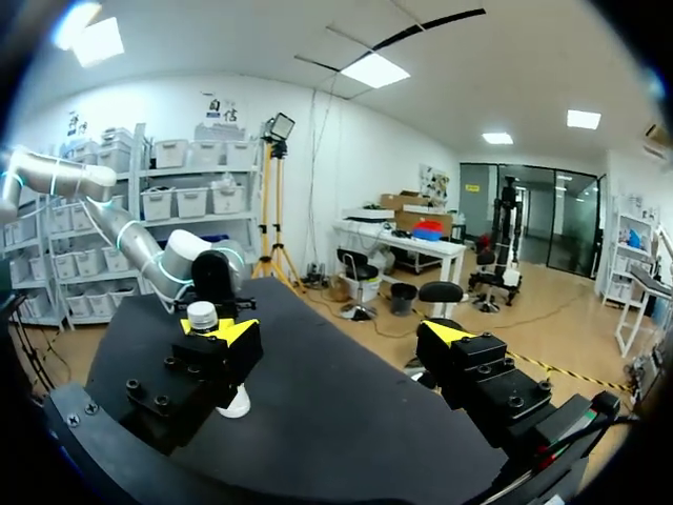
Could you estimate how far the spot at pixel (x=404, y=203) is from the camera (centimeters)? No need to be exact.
308 centimeters
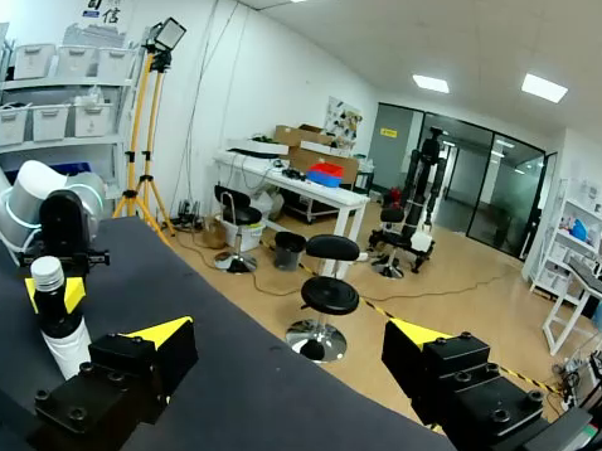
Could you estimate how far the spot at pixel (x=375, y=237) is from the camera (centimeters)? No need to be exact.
278 centimeters
